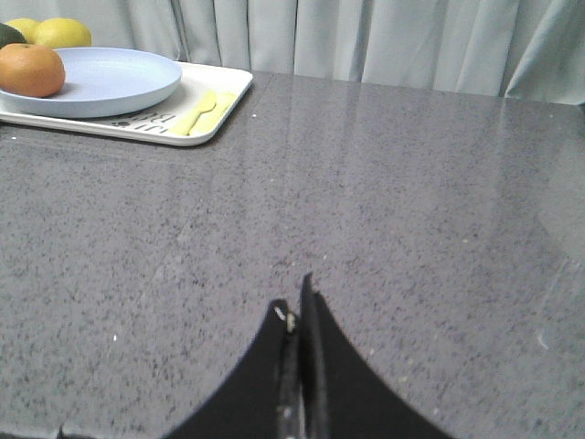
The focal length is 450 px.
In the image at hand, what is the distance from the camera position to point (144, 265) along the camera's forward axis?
313 mm

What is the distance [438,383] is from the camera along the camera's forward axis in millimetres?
249

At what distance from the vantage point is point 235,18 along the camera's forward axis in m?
0.705

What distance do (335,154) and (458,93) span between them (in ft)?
1.088

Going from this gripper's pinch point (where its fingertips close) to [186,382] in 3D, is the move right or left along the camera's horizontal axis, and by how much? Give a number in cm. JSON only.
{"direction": "left", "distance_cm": 5.7}

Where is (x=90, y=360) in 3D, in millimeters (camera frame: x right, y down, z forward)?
(-107, 82, 245)

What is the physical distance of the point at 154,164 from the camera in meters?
0.437

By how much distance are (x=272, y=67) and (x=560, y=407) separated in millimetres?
626

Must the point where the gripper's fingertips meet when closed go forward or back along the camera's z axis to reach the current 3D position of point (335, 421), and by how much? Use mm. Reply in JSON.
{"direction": "back", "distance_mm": 52}

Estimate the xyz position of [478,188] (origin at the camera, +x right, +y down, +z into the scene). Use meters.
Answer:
(0.186, -0.020, 0.446)

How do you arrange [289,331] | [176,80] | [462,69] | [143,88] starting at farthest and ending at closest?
1. [462,69]
2. [143,88]
3. [176,80]
4. [289,331]

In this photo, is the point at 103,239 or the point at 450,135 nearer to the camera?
the point at 103,239

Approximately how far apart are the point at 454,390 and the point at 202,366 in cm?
13.8

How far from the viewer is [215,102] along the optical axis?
1.889ft

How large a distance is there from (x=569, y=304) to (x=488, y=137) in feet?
0.979

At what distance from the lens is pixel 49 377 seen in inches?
9.27

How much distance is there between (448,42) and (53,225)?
602 mm

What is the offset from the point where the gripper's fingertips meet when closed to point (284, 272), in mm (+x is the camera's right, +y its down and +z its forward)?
(-6, 13, 202)

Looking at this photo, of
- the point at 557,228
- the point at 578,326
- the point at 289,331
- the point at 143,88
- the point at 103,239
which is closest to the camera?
the point at 289,331

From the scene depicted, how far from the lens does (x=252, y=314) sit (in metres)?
0.282

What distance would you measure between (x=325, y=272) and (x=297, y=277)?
2.2 centimetres

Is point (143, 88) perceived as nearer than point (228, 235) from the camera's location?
No

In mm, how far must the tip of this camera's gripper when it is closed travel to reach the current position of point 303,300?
10

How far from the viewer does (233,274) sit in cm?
31.1

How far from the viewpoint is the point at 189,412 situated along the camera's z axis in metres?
0.224

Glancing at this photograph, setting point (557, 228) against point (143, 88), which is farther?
point (143, 88)

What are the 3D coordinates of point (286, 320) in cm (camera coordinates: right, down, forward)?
(-0.1, 2.4, 9.9)
